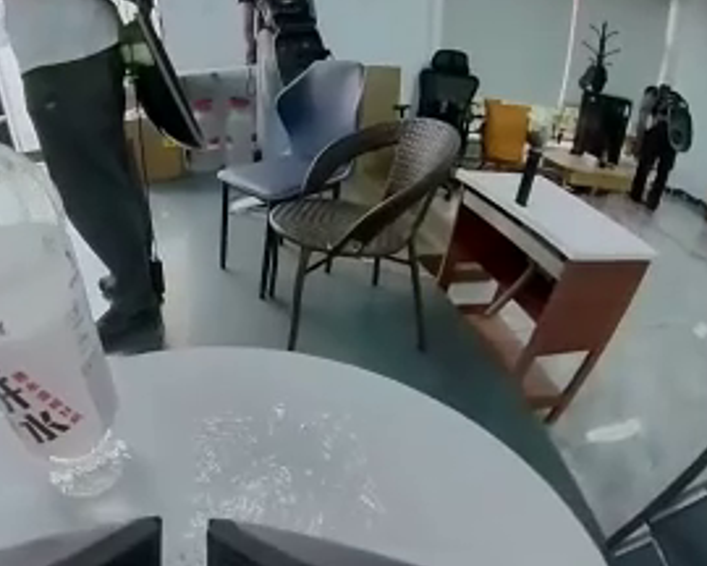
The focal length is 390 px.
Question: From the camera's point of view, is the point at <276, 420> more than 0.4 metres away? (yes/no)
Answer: No

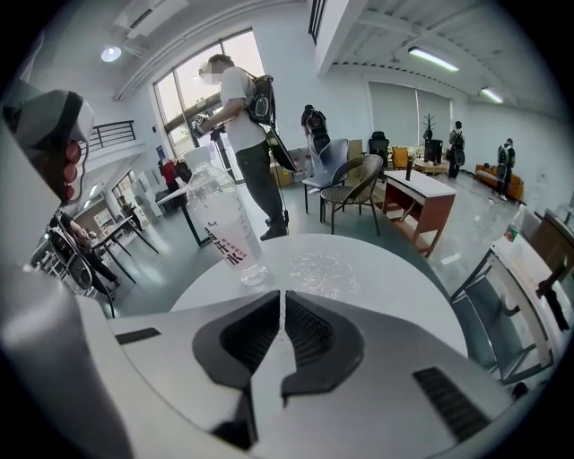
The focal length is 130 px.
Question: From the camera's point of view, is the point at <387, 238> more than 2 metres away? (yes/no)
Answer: No

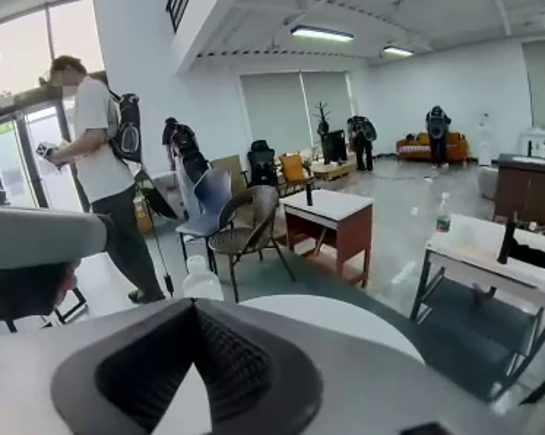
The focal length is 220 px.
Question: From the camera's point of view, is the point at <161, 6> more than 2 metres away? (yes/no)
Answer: Yes

